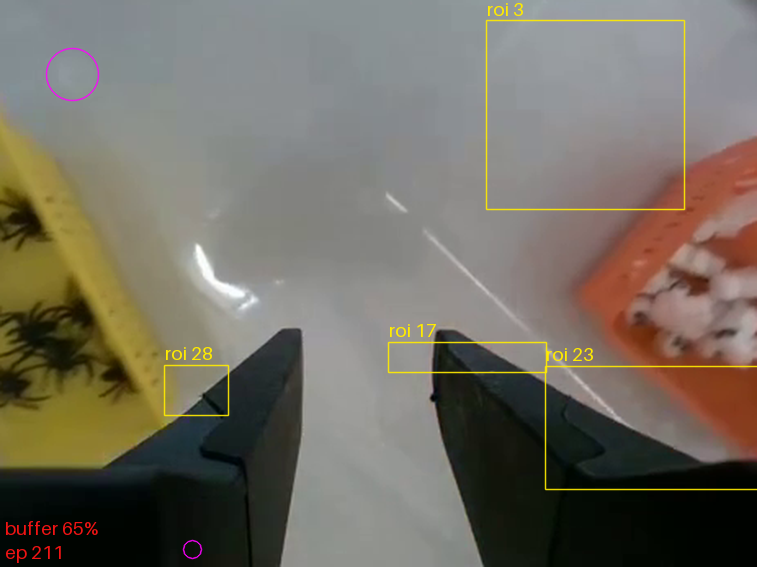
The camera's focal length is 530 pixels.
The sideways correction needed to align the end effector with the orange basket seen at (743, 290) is 180 mm to the right.
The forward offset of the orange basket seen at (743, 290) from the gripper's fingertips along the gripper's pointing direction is 130 mm.
